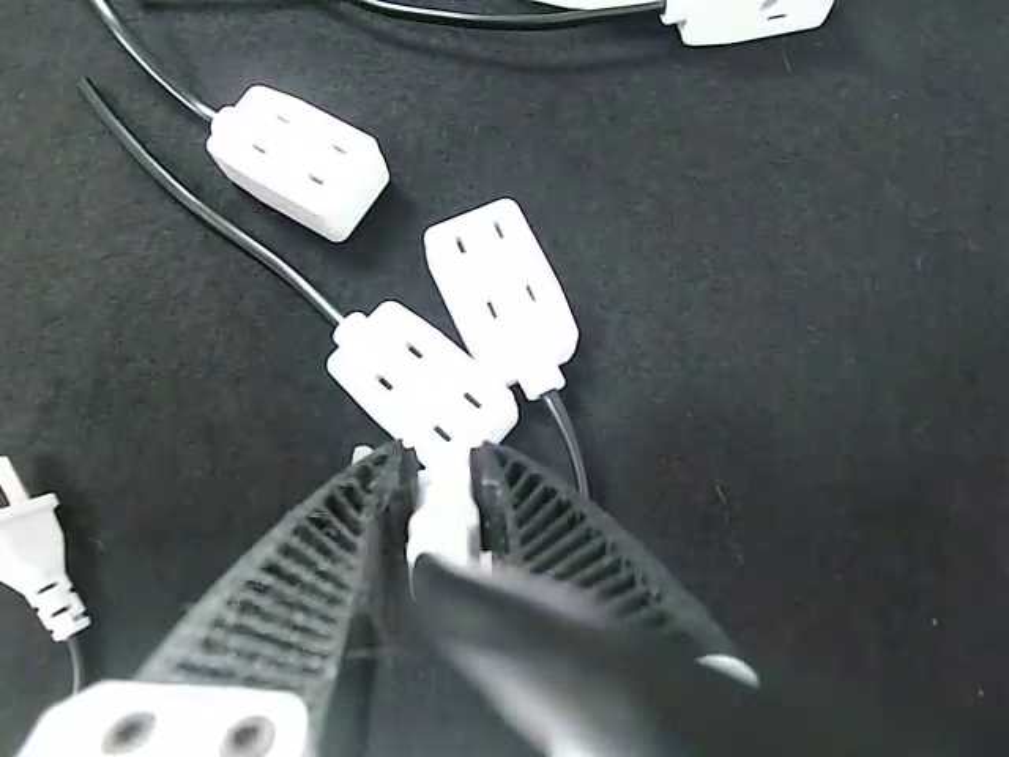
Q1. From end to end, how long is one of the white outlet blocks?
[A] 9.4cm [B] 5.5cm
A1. [B]

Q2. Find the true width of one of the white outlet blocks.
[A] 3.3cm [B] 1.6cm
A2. [A]

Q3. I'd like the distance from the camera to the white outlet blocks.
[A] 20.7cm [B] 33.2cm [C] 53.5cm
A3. [A]

